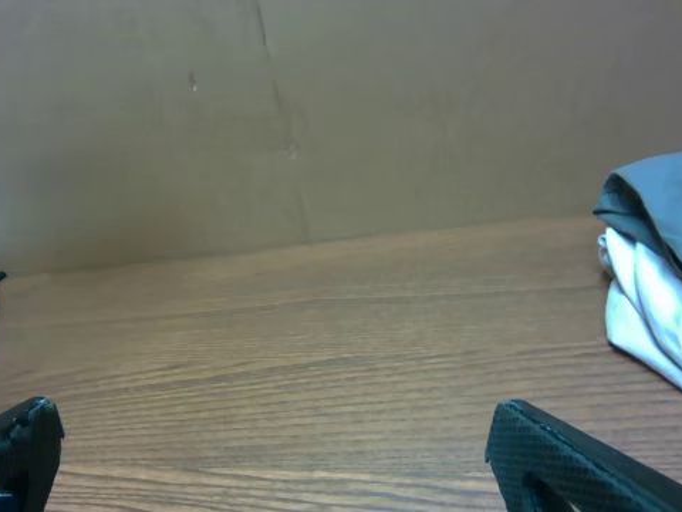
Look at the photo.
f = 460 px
- Does aligning the hand with the cloth at (665,326) involve moving right?
1) No 2) Yes
- 2) Yes
- How far in the gripper's pointing direction does the cloth at (665,326) lie beyond the fingertips?
1) 7.5 in 2) 4.5 in
- 1) 7.5 in
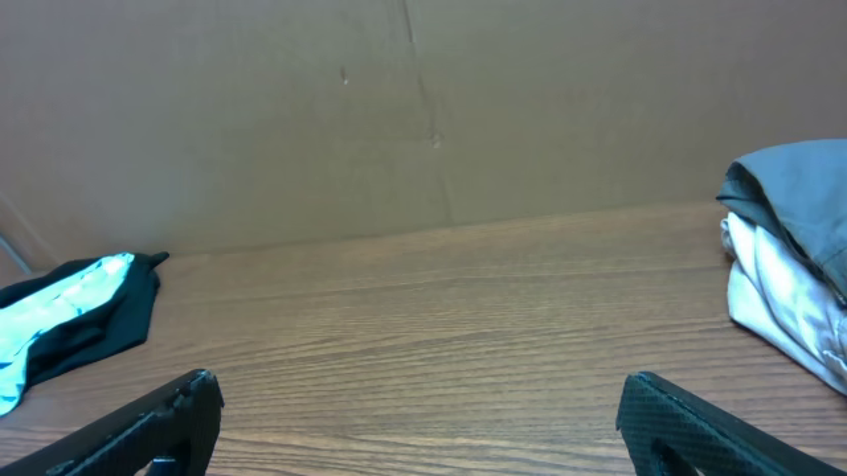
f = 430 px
- Does aligning the hand with the cloth at (784,303) involve moving right?
1) Yes 2) No
- 1) Yes
- How far in the gripper's pointing direction does the cloth at (784,303) lie beyond the fingertips?
1) 13.4 in 2) 7.5 in 3) 23.9 in
- 2) 7.5 in
